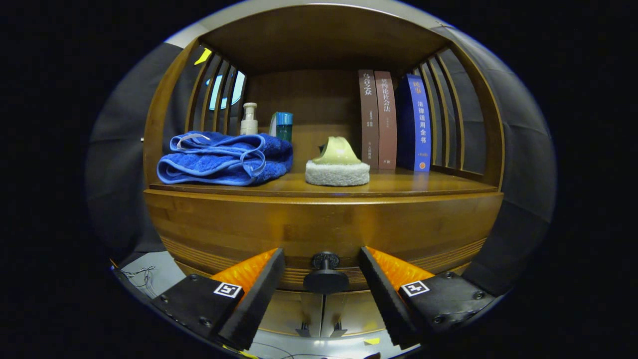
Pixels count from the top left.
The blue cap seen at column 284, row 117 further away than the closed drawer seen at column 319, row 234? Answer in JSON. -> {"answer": true}
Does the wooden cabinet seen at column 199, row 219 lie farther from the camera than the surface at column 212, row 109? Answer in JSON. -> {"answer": false}
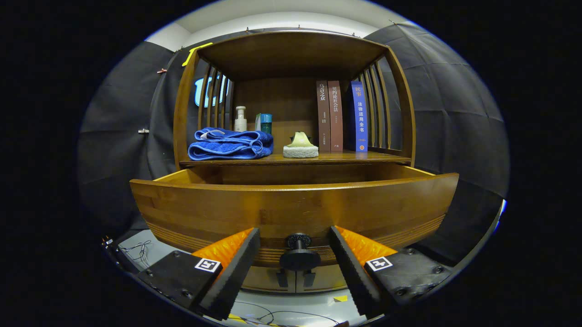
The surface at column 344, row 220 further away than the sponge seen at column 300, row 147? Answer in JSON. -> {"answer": false}
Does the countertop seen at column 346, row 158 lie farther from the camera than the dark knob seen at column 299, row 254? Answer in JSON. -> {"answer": true}
